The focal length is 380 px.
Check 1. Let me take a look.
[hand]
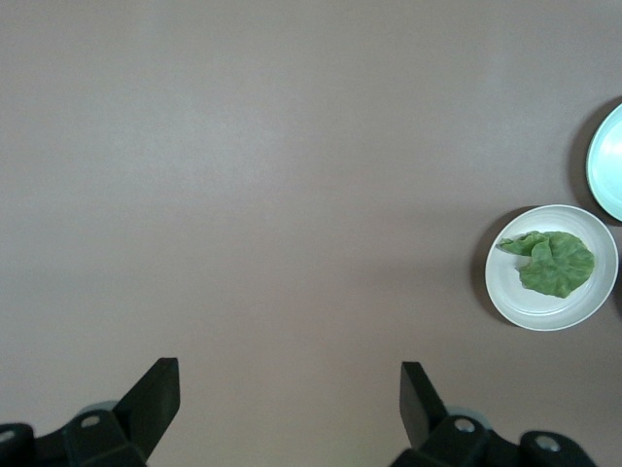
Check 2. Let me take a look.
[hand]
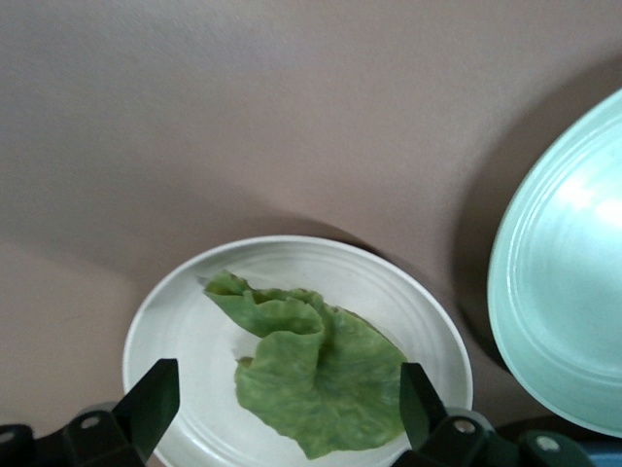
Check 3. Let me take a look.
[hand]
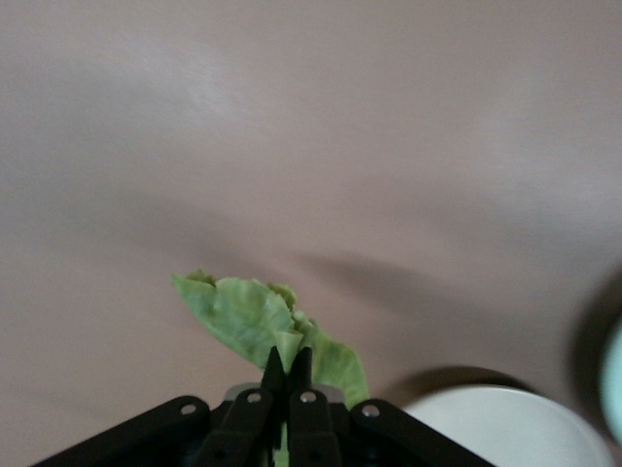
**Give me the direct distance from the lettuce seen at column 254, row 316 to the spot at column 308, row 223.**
around 0.147 metres

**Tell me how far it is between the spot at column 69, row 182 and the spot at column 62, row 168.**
around 0.012 metres

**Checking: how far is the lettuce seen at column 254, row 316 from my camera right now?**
around 0.161 metres

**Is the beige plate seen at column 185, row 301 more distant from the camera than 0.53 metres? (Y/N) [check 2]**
N

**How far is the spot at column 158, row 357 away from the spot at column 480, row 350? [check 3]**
around 0.279 metres

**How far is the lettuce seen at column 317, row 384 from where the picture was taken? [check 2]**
around 0.220 metres

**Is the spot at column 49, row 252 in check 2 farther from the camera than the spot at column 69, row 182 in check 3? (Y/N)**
N

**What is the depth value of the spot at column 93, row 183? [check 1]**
around 0.601 metres

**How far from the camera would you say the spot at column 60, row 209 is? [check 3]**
around 0.315 metres

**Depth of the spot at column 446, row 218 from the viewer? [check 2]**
around 0.198 metres

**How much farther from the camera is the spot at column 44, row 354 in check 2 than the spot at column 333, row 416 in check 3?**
0.133 metres

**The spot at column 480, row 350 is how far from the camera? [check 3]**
around 0.308 metres

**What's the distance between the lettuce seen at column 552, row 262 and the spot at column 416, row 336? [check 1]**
around 0.239 metres

